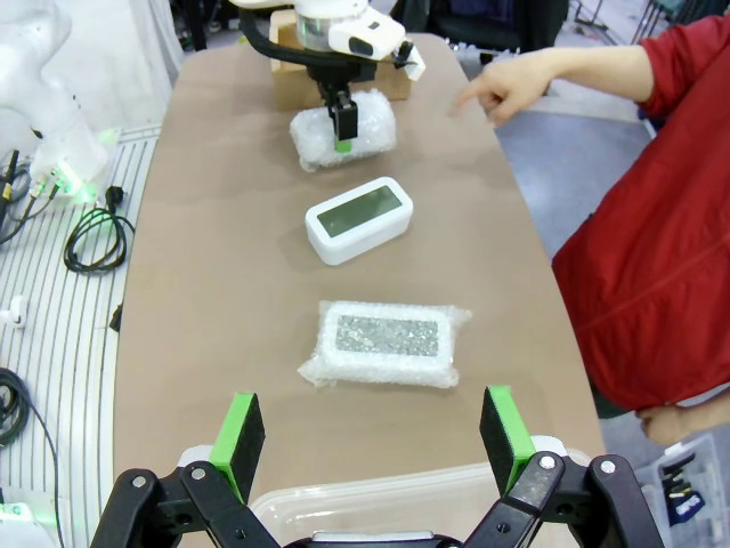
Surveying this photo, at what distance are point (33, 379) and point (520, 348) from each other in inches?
31.40

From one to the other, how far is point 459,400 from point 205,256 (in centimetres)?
37.8

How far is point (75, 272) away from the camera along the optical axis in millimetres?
664

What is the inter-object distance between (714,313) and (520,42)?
6.573 feet

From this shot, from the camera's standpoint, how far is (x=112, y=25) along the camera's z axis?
1.271 m

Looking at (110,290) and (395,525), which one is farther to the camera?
(110,290)

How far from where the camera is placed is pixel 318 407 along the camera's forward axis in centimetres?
45.2

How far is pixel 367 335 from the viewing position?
43.9 centimetres

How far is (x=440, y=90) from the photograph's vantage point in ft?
2.426

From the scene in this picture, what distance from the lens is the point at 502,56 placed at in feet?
7.555

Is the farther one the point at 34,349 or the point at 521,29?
the point at 521,29

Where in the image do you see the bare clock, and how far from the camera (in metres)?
[358, 217], 0.525 metres

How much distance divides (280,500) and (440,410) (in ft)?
0.670

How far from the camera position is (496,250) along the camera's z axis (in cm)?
56.4

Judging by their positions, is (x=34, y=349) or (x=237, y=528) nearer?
(x=237, y=528)

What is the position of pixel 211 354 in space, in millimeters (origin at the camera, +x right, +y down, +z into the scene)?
(-187, 86, 476)

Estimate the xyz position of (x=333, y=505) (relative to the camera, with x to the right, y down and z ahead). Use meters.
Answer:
(-0.034, 0.236, 0.400)

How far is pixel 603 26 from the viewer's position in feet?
9.401
